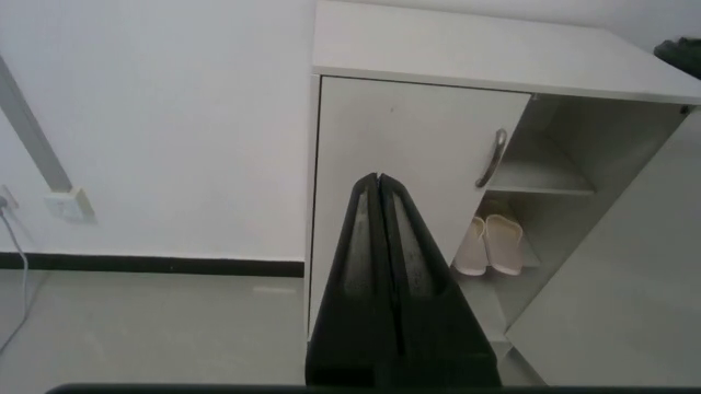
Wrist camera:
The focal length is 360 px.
**Question:** i need the depth for the door located at [405, 164]
**Answer:** about 49.0 cm

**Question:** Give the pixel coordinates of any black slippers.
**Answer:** This photo doesn't show any black slippers.

